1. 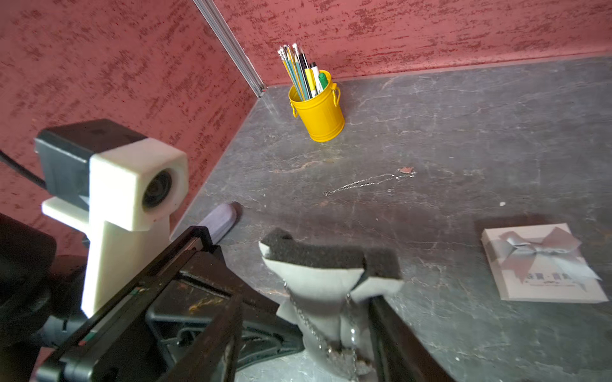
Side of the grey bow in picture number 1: right.
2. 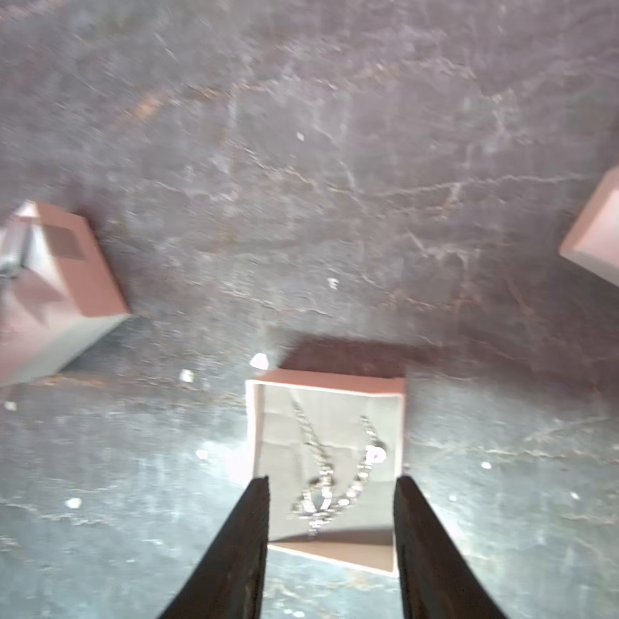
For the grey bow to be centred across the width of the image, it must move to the right.
